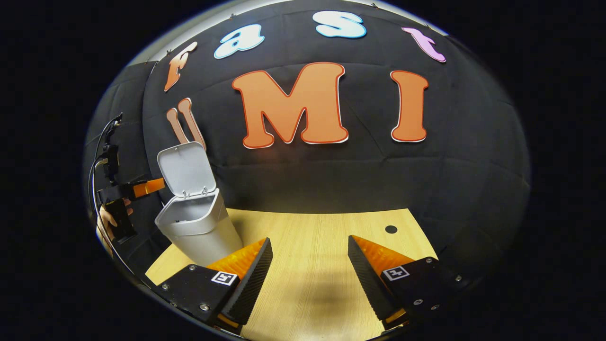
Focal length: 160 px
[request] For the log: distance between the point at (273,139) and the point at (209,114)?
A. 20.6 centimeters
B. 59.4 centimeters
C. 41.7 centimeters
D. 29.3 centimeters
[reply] D
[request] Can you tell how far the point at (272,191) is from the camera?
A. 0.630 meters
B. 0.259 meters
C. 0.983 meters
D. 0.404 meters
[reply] A
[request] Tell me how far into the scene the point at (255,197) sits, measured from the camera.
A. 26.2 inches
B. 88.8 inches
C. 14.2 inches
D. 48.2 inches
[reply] A
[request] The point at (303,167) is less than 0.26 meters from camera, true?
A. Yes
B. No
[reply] B
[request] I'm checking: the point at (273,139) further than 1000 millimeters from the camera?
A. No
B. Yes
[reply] A
